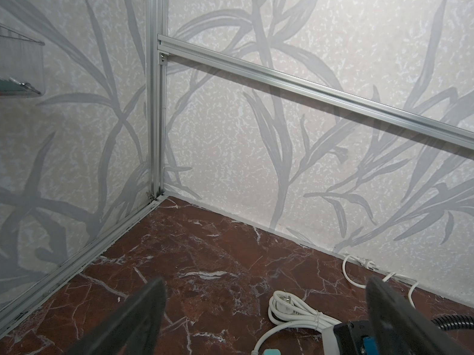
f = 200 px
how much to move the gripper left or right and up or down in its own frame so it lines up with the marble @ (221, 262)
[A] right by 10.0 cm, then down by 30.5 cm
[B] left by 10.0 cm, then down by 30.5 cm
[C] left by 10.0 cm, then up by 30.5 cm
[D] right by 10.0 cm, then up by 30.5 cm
[B]
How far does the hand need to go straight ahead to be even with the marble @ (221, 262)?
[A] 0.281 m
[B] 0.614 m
[A]
